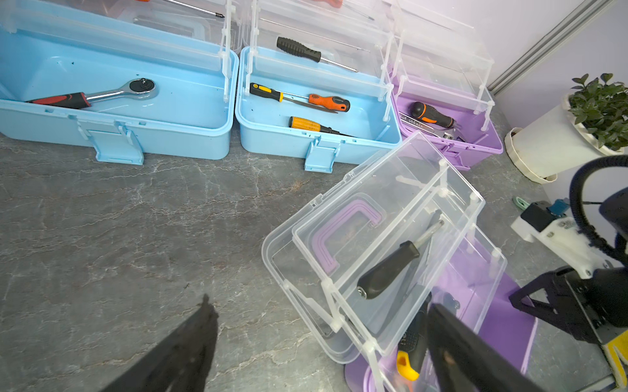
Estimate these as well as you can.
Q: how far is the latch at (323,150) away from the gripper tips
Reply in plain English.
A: About 270 mm.
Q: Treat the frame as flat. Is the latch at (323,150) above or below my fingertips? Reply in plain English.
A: In the frame, the latch at (323,150) is above the fingertips.
